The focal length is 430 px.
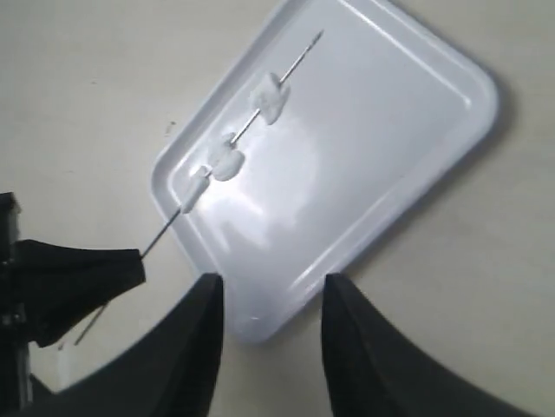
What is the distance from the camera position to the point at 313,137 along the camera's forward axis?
1.069 ft

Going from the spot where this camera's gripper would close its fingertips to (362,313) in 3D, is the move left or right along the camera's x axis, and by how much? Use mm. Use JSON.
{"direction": "right", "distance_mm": 20}

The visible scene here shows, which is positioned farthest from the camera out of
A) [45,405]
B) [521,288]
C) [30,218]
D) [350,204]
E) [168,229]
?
[30,218]

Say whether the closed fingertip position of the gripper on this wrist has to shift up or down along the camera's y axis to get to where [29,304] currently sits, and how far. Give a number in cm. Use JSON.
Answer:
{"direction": "down", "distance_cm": 2.3}

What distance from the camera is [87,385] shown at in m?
0.066

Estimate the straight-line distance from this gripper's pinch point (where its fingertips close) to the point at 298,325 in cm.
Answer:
20.3

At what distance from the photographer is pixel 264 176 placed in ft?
1.130

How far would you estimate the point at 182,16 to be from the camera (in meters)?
0.429

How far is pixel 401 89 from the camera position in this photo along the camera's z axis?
29.5 cm

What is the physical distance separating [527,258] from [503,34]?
0.139 meters

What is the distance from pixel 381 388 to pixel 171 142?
0.355m

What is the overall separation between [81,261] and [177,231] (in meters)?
0.157

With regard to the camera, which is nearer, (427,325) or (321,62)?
(427,325)

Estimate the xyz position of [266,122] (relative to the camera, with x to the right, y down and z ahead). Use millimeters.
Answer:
(-8, -56, 352)

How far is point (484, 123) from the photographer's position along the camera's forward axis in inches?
10.20

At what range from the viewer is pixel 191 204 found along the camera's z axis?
1.256 feet

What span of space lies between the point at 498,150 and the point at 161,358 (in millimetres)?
248

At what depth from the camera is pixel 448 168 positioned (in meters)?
0.265

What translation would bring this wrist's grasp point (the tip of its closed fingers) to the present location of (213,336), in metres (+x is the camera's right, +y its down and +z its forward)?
(-0.014, 0.003, -0.018)

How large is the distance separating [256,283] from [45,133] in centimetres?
35.9

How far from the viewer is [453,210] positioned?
0.882 ft

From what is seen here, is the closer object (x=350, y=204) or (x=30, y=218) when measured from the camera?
(x=350, y=204)

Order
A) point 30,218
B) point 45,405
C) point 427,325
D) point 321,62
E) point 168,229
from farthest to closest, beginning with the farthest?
point 30,218
point 168,229
point 321,62
point 427,325
point 45,405

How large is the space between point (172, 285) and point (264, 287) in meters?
0.099

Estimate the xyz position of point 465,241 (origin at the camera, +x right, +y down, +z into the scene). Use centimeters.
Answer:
(11.5, 3.1, 26.2)

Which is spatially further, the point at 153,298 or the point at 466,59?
the point at 153,298

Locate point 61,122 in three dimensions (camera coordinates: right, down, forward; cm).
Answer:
(-25.6, -8.0, 51.3)
